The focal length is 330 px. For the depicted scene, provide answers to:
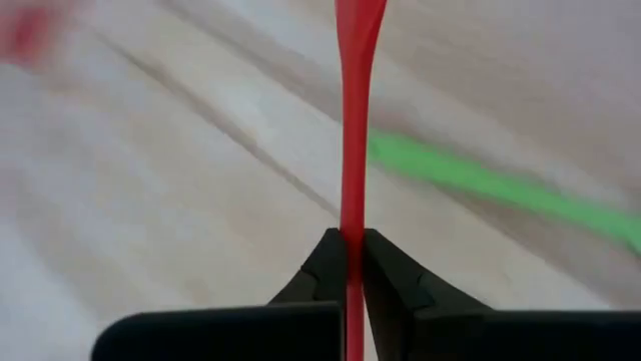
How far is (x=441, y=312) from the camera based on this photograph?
0.056m

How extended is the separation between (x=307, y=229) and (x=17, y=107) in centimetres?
28.4

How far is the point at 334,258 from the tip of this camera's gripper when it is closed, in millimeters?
29

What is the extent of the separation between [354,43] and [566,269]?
0.499 ft

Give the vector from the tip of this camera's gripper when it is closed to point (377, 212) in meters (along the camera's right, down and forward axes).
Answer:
(0.020, -0.003, 0.075)

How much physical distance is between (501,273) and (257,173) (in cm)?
14.9

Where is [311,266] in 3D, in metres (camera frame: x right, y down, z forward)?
(-0.003, 0.020, 0.078)

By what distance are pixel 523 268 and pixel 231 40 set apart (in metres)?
0.218

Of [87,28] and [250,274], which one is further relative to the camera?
[87,28]

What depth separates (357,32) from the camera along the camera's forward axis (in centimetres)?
9.1

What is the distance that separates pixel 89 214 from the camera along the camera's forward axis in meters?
0.252

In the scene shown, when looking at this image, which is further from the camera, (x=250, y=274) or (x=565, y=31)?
(x=250, y=274)

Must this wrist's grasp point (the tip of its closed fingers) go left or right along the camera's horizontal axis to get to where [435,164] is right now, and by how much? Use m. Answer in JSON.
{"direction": "right", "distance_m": 0.050}

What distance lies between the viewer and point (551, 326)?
0.035 metres

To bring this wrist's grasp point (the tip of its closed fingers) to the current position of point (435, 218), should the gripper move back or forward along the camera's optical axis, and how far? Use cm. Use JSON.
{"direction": "forward", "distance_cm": 6.6}

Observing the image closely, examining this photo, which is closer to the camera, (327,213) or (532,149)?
(532,149)

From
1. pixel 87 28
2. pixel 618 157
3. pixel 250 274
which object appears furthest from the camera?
pixel 87 28

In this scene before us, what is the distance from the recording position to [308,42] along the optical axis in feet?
0.647

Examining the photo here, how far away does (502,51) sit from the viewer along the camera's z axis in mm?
166

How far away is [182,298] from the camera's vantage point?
0.737ft

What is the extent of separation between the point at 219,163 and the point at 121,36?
0.132 meters

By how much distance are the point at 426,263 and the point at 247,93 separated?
150 mm

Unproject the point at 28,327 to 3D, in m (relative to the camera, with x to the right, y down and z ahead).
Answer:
(-0.249, 0.121, 0.272)

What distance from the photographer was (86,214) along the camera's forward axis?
0.253m

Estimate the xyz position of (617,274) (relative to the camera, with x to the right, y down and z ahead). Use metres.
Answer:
(0.139, 0.042, 0.151)

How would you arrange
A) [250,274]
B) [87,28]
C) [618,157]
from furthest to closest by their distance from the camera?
[87,28] > [250,274] > [618,157]

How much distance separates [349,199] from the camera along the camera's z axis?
0.322ft
